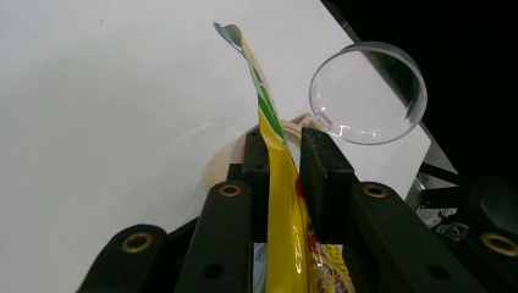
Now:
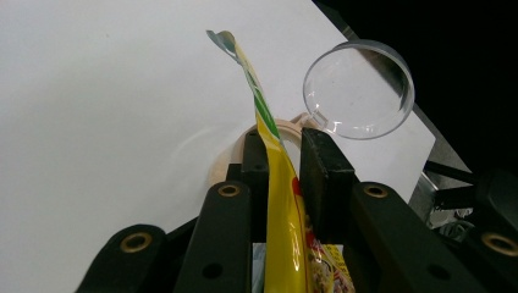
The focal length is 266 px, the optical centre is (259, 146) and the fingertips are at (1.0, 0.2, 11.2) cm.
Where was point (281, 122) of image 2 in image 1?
[285, 124]
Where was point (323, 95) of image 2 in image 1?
[329, 98]
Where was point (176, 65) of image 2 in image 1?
[174, 56]
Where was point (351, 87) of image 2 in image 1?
[359, 90]
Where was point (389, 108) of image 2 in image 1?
[396, 114]
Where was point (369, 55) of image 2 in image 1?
[381, 58]
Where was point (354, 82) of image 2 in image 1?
[363, 85]
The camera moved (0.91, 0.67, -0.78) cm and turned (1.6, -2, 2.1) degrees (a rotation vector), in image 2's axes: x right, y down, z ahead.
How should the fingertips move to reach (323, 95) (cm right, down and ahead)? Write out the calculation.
In image 1: (329, 98)
Lens distortion: small
Corrected for the turn = (329, 98) rotated by (-1.6, 2, -2.1) degrees = (337, 102)
Parallax in x = 337 - 323 = 14 px
Pixels from centre = 337 - 259 = 78 px
Depth = (focal length * move right - pixels from centre * move ahead) / parallax = (266 * 0.91 - 78 * (-0.78)) / 14 = (242.06 - (-60.84)) / 14 = 302.9 / 14 = 21.6 cm
Right of the camera = (x - centre x) * depth / focal length = (323 - 259) * 21.6 / 266 = 5.2 cm
Down from the camera = (y - centre y) * depth / focal length = (95 - 146) * 21.6 / 266 = -4.1 cm
Offset = (right, down, depth) - fingertips = (5.2, -4.1, 21.6) - (1.0, 0.2, 11.2) = (4.2, -4.3, 10.4) cm
Between the fingers? no
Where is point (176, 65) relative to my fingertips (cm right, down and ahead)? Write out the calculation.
In image 1: (174, 56)
Lens distortion: small
Corrected for the turn = (174, 56) rotated by (-1.6, 2, -2.1) degrees = (182, 68)
Parallax in x = 182 - 176 = 6 px, too small to triangulate
Depth ≈ 30.6 cm
Right of the camera = (x - centre x) * depth / focal length = (176 - 259) * 30.6 / 266 = -9.5 cm
Down from the camera = (y - centre y) * depth / focal length = (65 - 146) * 30.6 / 266 = -9.3 cm
Offset = (right, down, depth) - fingertips = (-9.5, -9.3, 30.6) - (1.0, 0.2, 11.2) = (-10.5, -9.5, 19.4) cm
Between the fingers? no
